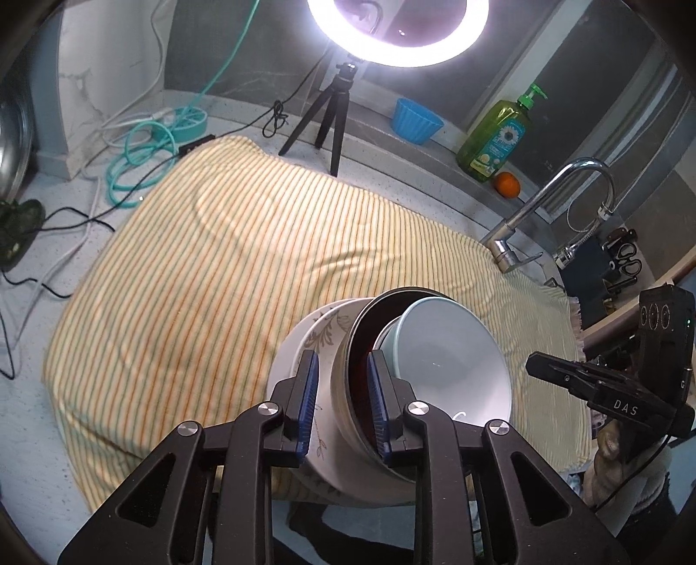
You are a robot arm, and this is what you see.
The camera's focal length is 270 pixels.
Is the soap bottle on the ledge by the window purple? No, the soap bottle on the ledge is green.
Calculate the distance from the metal bowl seen at [343, 383] to the white plate seen at [283, 365]. (in centimeters) Just the number. 8.4
The chrome faucet seen at [538, 200]: less than 30 centimetres from camera? (Y/N) N
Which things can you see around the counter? Striped cloth, stacked bowls and plates, ring light, tripod, faucet, soap bottle, orange, cables
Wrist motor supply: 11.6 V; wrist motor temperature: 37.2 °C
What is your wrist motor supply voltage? 11.6 V
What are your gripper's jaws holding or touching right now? The jaws are around the near rim of the stacked bowls, but I can't tell whether they are touching it.
